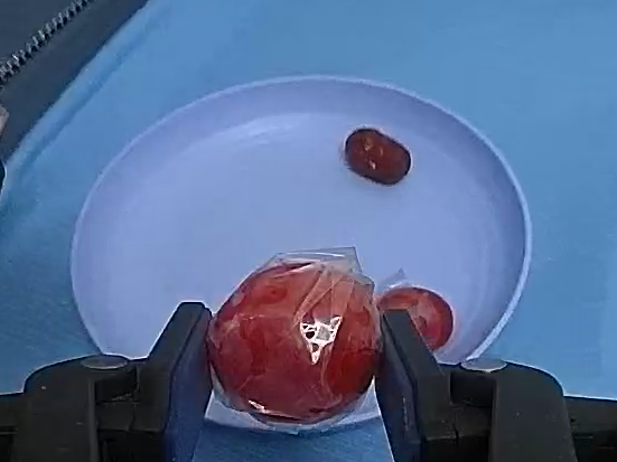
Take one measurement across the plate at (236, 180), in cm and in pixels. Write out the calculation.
Physical span ≈ 20.4 cm
Edges: (79, 215), (529, 221)
Span in the image = √((529 - 79)² + (221 - 215)²) = 450 px
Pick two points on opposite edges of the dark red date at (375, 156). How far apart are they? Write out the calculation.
Physical span ≈ 3.4 cm
Edges: (346, 139), (406, 174)
Span in the image = √((406 - 346)² + (174 - 139)²) = 69 px
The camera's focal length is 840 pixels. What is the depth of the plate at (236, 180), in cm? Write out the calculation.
Depth = focal length × physical span / span in the image = 840 × 20.4 / 450 = 38.1 cm
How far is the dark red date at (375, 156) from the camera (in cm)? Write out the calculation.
Depth = focal length × physical span / span in the image = 840 × 3.4 / 69 = 41.4 cm
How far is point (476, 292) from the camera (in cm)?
34.9
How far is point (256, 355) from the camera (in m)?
0.129
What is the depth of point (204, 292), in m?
0.368
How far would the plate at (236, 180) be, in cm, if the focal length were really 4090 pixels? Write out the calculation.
Depth = focal length × physical span / span in the image = 4090 × 20.4 / 450 = 185.4 cm
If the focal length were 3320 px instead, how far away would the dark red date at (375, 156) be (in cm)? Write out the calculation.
Depth = focal length × physical span / span in the image = 3320 × 3.4 / 69 = 163.6 cm
